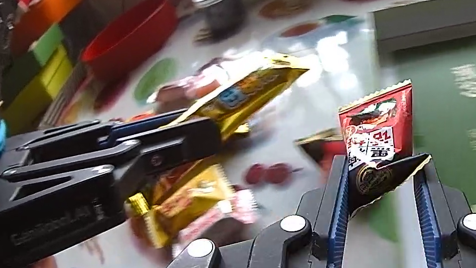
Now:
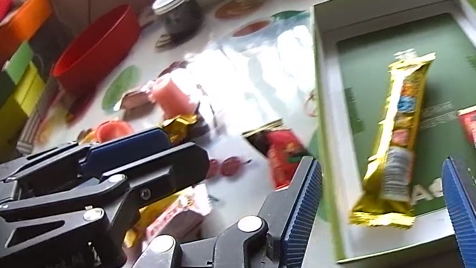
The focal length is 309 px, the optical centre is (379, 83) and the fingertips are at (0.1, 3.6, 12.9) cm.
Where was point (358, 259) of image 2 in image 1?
out of view
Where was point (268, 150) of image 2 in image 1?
[322, 160]
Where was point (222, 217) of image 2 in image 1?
[267, 222]
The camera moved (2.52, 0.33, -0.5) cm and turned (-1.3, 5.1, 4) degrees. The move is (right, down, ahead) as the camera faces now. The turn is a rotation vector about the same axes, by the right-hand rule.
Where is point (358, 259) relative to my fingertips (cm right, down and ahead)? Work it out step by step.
In image 1: out of view, so can't triangulate
Depth ≈ 12.3 cm
Right of the camera ≈ -0.9 cm
Down from the camera ≈ 7.9 cm
Offset = (right, down, depth) − fingertips = (-0.9, 7.9, 12.3) − (0.1, 3.6, 12.9) = (-1.0, 4.3, -0.6) cm
Would closing now pinch that exact spot? no
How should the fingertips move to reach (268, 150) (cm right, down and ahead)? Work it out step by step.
In image 1: (322, 160)
Lens distortion: too large to triangulate
Depth ≈ 20.3 cm
Right of the camera ≈ -7.7 cm
Down from the camera ≈ 4.7 cm
Offset = (right, down, depth) − fingertips = (-7.7, 4.7, 20.3) − (0.1, 3.6, 12.9) = (-7.8, 1.1, 7.4) cm
Would closing now pinch that exact spot? no
